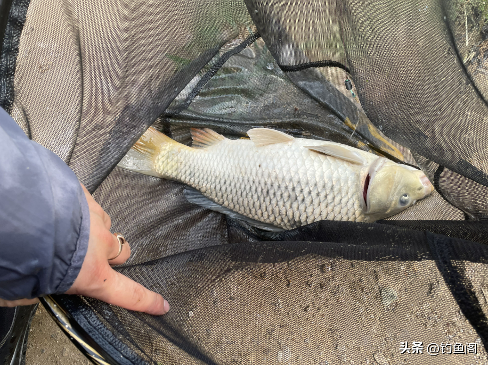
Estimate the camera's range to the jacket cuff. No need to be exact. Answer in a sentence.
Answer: The jacket cuff sits about 328 mm away.
